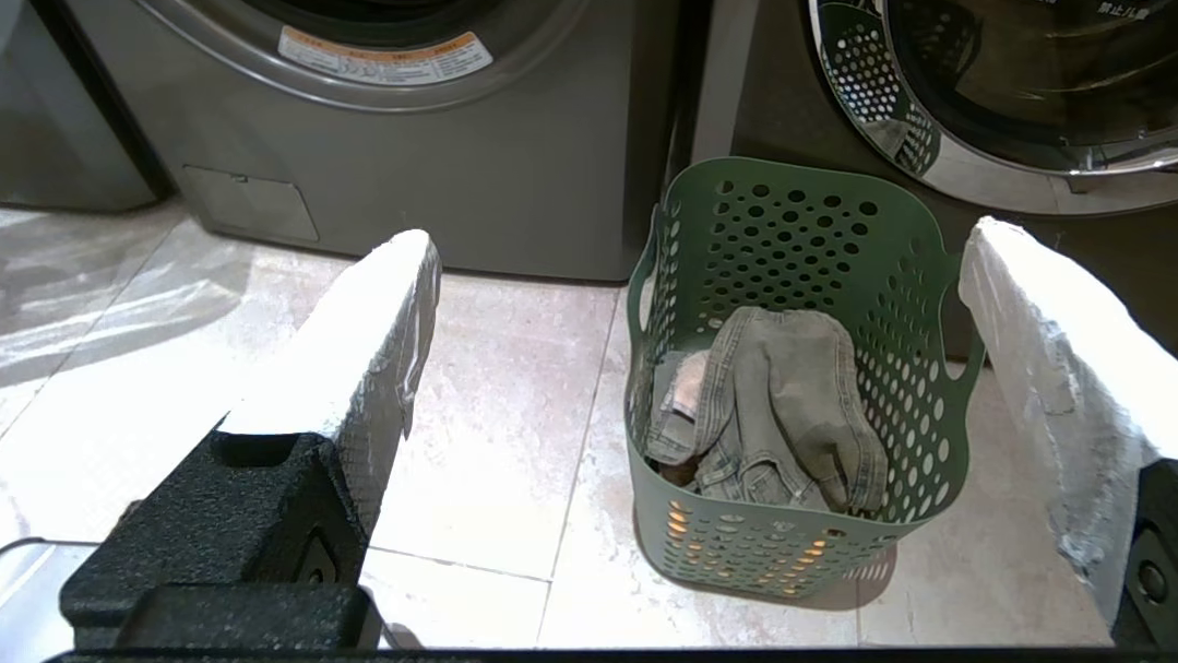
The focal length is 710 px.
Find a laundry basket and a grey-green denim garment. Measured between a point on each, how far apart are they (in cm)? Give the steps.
Laundry basket: at (780, 235), depth ≈ 83.7 cm
Grey-green denim garment: at (780, 437), depth ≈ 77.6 cm
Difference in the image plane ≈ 22.4 cm
Depth difference = 83.7 - 77.6 = 6.1 cm
Distance = √(difference in the image plane² + depth difference²) = √(22.4² + 6.1²) = 23.2 cm
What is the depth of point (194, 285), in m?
1.00
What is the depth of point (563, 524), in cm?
81.8
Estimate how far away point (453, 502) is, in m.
0.83
